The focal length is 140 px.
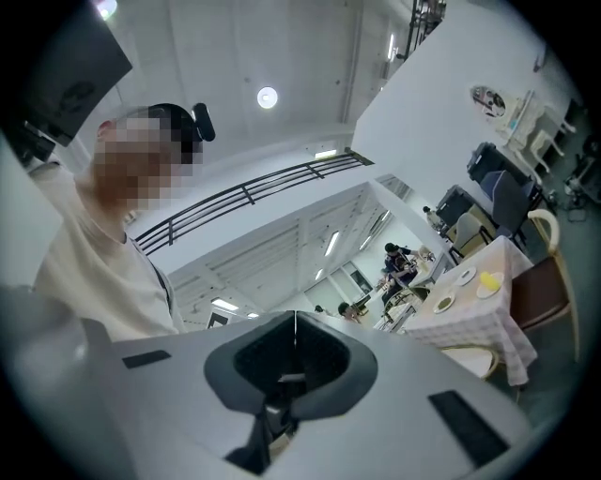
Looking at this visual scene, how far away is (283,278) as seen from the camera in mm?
4402

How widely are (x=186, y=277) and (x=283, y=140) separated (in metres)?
4.22

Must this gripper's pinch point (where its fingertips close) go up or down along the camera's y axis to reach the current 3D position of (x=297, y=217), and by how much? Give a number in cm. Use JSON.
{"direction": "up", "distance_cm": 45.6}

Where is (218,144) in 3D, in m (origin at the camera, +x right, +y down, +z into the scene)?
(-2.059, -2.653, 3.065)

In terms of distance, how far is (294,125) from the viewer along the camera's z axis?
398.0cm

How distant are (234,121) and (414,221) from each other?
4844 mm

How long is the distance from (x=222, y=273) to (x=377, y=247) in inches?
248.91

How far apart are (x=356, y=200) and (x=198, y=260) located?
354.4cm

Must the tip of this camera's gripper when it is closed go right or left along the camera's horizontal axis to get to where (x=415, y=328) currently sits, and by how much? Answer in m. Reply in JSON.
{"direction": "right", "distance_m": 0.699}

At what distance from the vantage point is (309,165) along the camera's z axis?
2.97m

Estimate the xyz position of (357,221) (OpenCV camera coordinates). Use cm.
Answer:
(199.1, -71.1, 432.2)

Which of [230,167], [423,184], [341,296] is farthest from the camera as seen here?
[341,296]

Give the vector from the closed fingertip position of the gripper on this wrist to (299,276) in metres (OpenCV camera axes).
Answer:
(0.136, 1.095, 4.838)

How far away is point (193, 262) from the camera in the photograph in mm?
1627

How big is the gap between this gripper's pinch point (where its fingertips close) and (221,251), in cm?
195.7

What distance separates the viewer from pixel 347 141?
15.485 ft

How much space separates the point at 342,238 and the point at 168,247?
4508 mm

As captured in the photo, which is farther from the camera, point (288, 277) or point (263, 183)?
point (288, 277)

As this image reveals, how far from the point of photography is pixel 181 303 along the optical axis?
2.41m

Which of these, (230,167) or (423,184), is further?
(230,167)

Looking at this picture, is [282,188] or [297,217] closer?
[297,217]

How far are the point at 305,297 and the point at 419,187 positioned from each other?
5512 mm

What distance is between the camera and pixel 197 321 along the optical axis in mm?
3423

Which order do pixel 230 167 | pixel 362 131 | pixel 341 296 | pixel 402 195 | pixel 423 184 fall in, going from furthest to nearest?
pixel 341 296 > pixel 402 195 > pixel 230 167 > pixel 362 131 > pixel 423 184

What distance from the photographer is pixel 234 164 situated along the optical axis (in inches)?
130.57

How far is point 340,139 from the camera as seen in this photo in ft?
14.17

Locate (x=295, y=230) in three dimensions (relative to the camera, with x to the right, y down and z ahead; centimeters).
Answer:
(-0.3, -27.3, 283.0)
